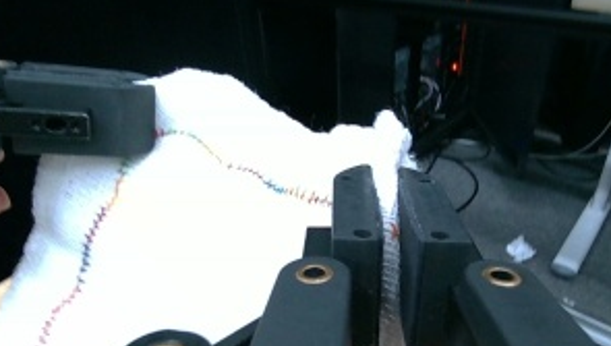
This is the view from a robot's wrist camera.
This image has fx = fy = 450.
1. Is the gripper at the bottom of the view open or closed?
Closed, or nearly so
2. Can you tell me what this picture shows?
Black robot grippers are holding up a white cloth with a line of multicoloured stitching near its edge.
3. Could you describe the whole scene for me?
A white cloth with colourful stitching is stretched between a black gripper in the foreground and another dark device on the left. Behind it is a dark area with some cables and a small glowing orange-red light. On the right there is a grey floor with a small crumpled white scrap and a light-coloured metal leg.
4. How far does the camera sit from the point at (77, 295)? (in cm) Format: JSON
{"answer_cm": 16.1}
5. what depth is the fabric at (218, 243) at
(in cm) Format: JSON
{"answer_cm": 14.6}
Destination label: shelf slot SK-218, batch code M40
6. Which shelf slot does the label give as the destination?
The label gives shelf slot SK-218.
